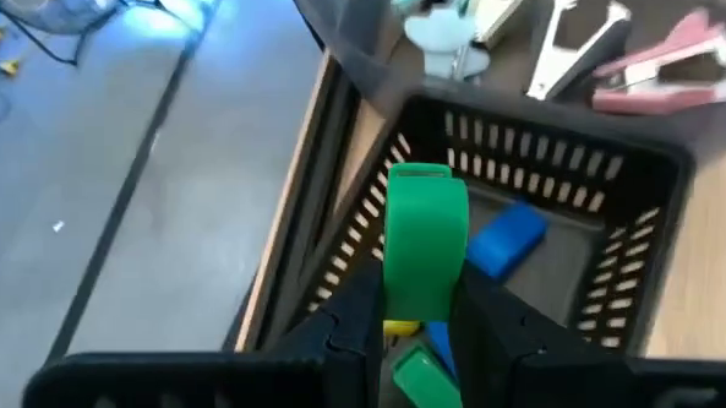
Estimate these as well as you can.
Between point 315,178 and point 135,54, the one lying at greater depth is point 135,54.
Between point 178,272 and point 582,245, the one lying at greater depth is point 178,272.
Between point 353,34 and point 200,49, the one lying at greater depth is point 200,49.
